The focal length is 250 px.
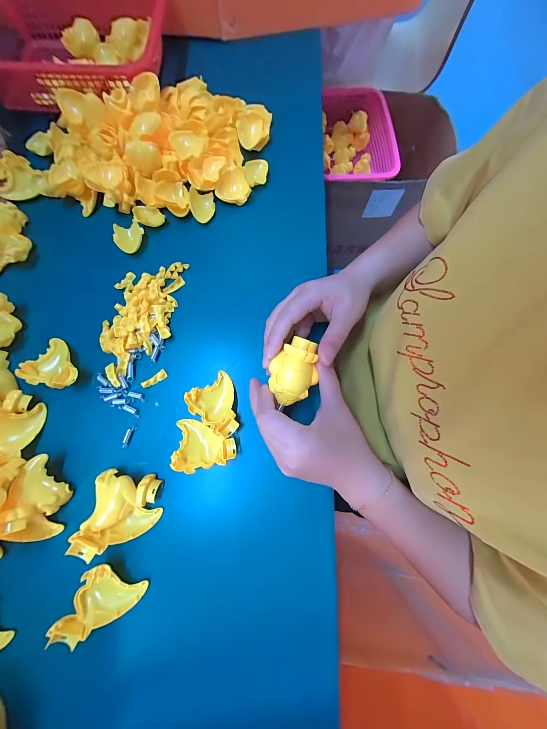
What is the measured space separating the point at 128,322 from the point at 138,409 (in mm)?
106

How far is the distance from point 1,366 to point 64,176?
264 millimetres

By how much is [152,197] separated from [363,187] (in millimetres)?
670

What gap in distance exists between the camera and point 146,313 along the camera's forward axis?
317 millimetres

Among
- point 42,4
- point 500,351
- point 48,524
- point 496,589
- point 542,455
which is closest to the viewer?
point 542,455

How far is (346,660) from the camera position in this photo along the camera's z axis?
0.992 ft

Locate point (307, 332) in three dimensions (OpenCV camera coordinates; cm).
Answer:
(4.0, -3.8, 31.0)

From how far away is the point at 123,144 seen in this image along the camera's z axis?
340 millimetres

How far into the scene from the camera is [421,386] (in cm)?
22.8

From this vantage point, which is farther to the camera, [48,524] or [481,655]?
[481,655]

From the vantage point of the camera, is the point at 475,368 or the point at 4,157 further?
the point at 4,157

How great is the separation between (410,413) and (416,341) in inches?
2.54

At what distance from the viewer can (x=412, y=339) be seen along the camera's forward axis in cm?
23.3

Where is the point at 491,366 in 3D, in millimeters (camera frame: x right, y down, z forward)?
(153, 1, 181)

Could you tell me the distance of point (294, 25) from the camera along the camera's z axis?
1.484ft

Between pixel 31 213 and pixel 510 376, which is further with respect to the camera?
pixel 31 213

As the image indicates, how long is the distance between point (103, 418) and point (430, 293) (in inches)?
14.52

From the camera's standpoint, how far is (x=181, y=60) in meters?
0.511

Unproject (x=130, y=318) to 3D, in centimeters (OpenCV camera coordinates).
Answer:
(-17.3, -5.6, 30.7)

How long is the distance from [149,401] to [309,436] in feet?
0.658

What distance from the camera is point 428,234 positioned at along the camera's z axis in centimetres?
32.3

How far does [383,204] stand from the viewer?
32.33 inches

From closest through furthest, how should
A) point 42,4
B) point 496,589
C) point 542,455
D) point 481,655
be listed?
point 542,455
point 496,589
point 481,655
point 42,4
